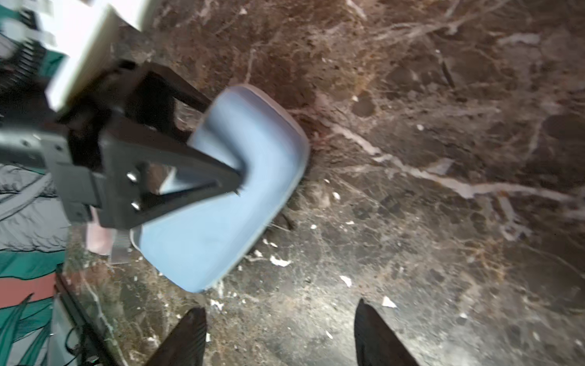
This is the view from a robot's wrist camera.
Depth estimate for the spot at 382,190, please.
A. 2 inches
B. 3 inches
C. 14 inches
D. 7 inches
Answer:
D
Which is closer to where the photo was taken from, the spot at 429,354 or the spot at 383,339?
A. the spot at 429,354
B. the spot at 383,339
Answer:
B
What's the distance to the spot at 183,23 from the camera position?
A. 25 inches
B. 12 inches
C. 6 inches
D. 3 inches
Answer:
B
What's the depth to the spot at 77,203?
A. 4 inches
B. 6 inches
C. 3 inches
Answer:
B
